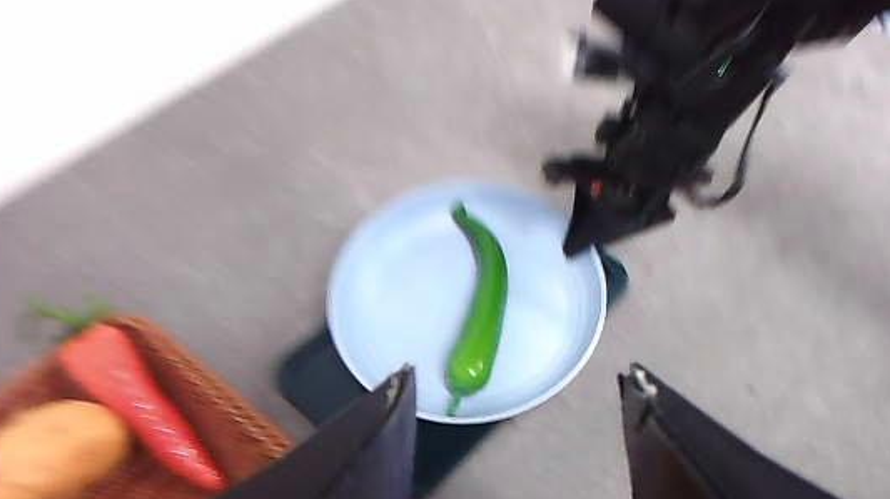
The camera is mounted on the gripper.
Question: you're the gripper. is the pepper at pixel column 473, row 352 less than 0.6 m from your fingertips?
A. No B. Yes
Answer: B. Yes

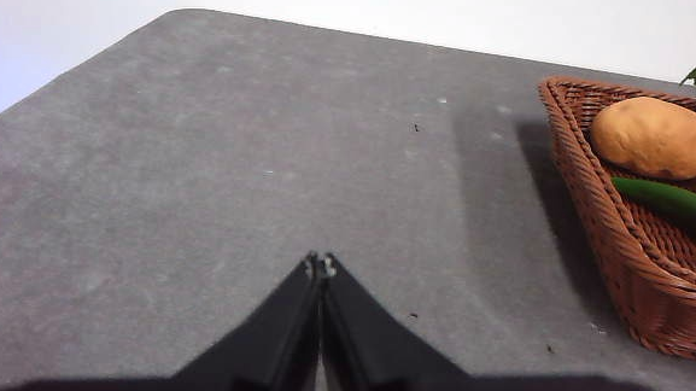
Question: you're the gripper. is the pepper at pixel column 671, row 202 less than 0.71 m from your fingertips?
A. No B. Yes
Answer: B. Yes

